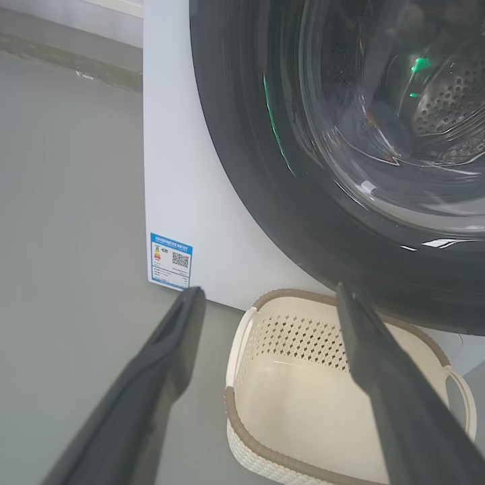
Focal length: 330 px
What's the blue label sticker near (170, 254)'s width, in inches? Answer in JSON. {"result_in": 2.5}
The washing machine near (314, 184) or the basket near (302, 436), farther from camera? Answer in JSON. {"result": "basket"}
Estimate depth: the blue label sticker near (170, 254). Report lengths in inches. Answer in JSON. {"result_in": 19.1}
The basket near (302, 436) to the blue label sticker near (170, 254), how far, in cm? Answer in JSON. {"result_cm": 31.1}
